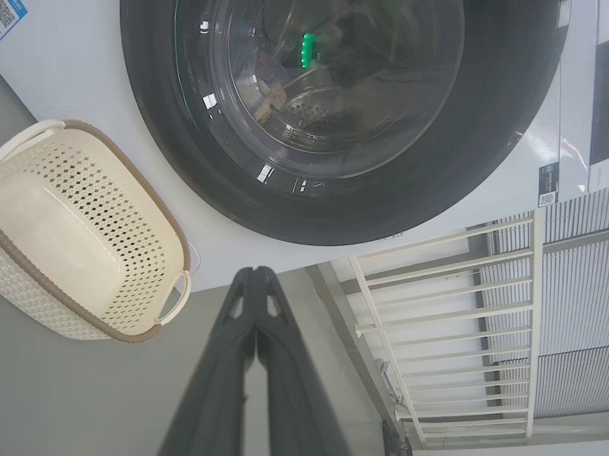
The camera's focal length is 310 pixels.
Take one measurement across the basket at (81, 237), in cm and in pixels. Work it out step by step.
Actual size ~ 24.0 cm
Edges: (18, 307), (140, 174)
Apparent size = sqrt((140 - 18)**2 + (307 - 174)**2) = 180 px
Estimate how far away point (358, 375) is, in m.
1.929
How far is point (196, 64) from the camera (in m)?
0.381
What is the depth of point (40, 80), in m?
0.435
